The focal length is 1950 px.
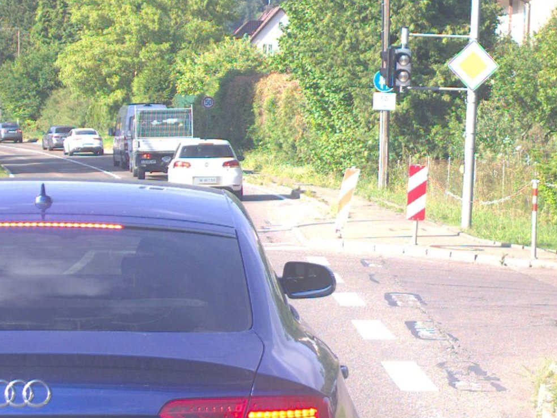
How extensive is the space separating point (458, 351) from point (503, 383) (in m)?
1.79

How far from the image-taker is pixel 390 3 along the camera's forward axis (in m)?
53.4

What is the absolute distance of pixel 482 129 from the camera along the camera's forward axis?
4498 centimetres

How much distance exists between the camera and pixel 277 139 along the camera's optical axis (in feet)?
257

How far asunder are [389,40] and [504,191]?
1163 cm

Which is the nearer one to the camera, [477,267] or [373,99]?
[477,267]

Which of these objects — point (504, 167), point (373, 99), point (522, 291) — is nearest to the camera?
point (522, 291)

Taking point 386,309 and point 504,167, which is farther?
point 504,167

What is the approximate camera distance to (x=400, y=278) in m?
22.4

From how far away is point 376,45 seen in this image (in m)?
53.2

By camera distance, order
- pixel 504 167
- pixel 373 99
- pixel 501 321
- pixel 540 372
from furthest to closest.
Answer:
1. pixel 373 99
2. pixel 504 167
3. pixel 501 321
4. pixel 540 372

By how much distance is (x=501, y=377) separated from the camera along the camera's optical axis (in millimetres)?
12896

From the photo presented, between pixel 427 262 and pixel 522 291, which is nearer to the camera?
pixel 522 291

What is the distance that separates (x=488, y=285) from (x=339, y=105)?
37.1m

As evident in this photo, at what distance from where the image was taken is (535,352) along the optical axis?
14.5 m

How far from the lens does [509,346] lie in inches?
585

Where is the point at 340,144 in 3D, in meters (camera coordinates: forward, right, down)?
(59.59, 1.90, -1.95)

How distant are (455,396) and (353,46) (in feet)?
138

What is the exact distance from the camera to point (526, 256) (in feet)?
84.3

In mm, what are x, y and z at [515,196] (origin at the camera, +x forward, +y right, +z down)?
(40855, 4981, -250)

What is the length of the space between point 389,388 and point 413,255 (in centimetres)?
1400

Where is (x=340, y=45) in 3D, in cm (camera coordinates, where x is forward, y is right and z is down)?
(5516, 176, -463)

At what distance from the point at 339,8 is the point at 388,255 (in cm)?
2943
